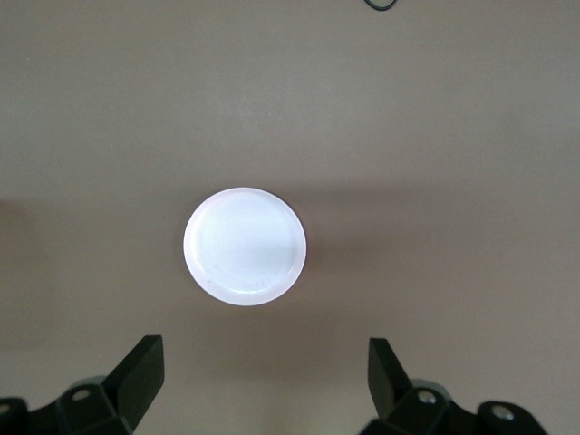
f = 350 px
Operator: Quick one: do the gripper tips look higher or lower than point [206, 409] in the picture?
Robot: higher
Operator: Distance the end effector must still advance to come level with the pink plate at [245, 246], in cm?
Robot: 38.1
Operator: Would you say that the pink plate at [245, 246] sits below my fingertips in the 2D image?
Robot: no
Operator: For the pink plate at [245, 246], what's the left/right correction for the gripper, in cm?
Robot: 5.8 left
